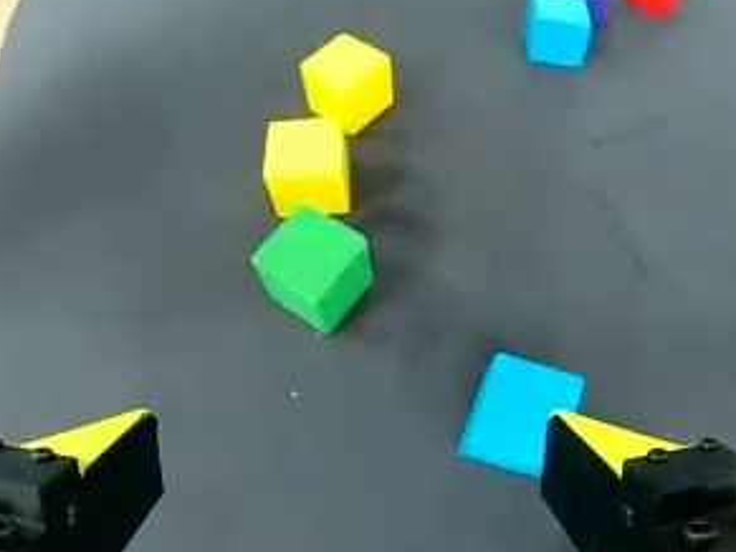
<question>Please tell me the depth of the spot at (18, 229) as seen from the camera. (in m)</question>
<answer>0.237 m</answer>
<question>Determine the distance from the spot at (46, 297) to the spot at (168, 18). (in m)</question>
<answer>0.202 m</answer>
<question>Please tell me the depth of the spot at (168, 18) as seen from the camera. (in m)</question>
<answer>0.307 m</answer>
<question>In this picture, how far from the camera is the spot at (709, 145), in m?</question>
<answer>0.227 m</answer>
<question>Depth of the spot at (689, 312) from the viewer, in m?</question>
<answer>0.190 m</answer>
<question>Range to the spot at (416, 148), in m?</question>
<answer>0.238 m</answer>
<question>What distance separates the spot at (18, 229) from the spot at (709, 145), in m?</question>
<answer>0.360 m</answer>
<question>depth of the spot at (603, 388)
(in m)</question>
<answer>0.181 m</answer>
